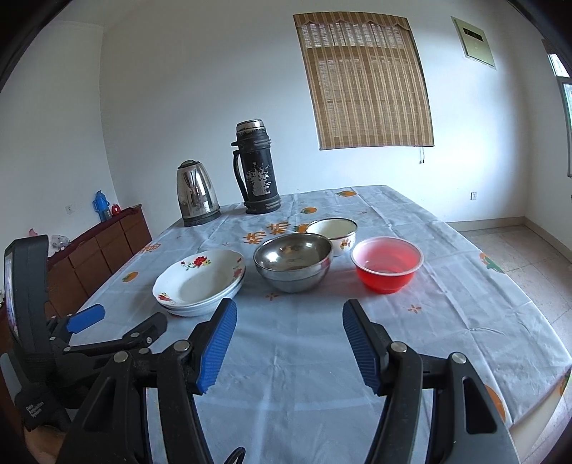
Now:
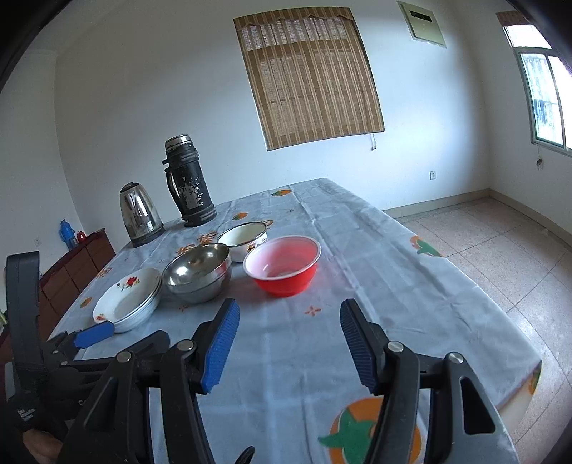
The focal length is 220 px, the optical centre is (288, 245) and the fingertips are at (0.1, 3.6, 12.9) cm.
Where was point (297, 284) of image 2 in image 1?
[401, 283]
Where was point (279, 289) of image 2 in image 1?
[384, 286]
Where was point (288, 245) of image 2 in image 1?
[388, 246]
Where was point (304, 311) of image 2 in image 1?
[406, 308]
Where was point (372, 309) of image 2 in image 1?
[461, 311]
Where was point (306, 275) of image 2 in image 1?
[410, 275]
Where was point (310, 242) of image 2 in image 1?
[409, 246]
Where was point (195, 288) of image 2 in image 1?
[297, 276]
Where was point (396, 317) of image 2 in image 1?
[480, 319]
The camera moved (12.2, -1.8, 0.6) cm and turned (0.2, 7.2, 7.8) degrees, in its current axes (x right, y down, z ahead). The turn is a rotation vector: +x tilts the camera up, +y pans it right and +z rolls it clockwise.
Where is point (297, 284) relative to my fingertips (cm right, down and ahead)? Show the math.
Match in image 1: (401, 283)
Lens distortion: too large to triangulate
Estimated depth ≈ 29.7 cm
Right of the camera = (x - centre x) * depth / focal length = (297 - 288) * 29.7 / 220 = 1.2 cm
Down from the camera = (y - centre y) * depth / focal length = (284 - 245) * 29.7 / 220 = 5.3 cm
Offset = (right, down, depth) - fingertips = (1.2, 5.3, 29.7) - (0.1, 3.6, 12.9) = (1.1, 1.7, 16.8) cm
If I closed now, would that point be between the fingertips? no
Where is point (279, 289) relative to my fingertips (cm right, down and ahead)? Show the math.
Match in image 1: (384, 286)
Lens distortion: too large to triangulate
Estimated depth ≈ 29.8 cm
Right of the camera = (x - centre x) * depth / focal length = (279 - 288) * 29.8 / 220 = -1.2 cm
Down from the camera = (y - centre y) * depth / focal length = (289 - 245) * 29.8 / 220 = 6.0 cm
Offset = (right, down, depth) - fingertips = (-1.2, 6.0, 29.8) - (0.1, 3.6, 12.9) = (-1.3, 2.4, 16.9) cm
If I closed now, would that point be between the fingertips? no
